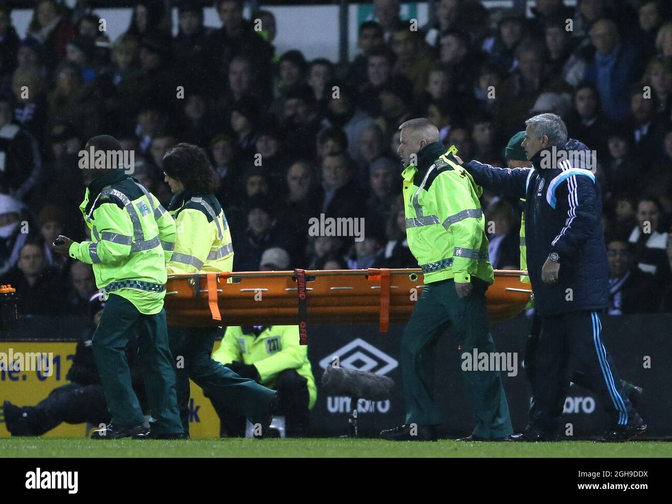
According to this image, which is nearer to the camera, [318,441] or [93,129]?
[318,441]

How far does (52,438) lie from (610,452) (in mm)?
4127

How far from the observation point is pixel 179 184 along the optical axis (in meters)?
8.94

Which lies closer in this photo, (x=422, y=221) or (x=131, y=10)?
(x=422, y=221)

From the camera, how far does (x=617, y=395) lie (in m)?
7.67

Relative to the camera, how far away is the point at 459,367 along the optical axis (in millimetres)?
10507

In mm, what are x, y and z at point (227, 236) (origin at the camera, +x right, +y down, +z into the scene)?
(-760, -111, 9102)

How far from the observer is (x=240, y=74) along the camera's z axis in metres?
13.1

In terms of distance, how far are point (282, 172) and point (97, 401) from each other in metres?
3.63

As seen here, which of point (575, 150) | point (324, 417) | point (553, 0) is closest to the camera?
point (575, 150)

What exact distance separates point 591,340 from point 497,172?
1.27 metres

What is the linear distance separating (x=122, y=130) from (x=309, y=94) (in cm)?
199

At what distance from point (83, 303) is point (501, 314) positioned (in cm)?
483

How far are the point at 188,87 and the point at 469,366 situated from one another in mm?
6382

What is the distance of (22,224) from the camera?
42.3 ft

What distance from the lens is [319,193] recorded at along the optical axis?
12367mm

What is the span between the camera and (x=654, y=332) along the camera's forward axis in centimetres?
1022

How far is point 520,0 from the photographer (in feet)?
42.2

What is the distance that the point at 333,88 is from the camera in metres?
12.8

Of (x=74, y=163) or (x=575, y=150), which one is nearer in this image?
(x=575, y=150)

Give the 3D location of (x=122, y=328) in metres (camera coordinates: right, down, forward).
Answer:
(-1.35, 0.48, 8.16)

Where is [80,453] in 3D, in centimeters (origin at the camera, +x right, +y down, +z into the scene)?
(-137, 109, 697)

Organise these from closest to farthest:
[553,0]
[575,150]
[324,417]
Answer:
[575,150] → [324,417] → [553,0]
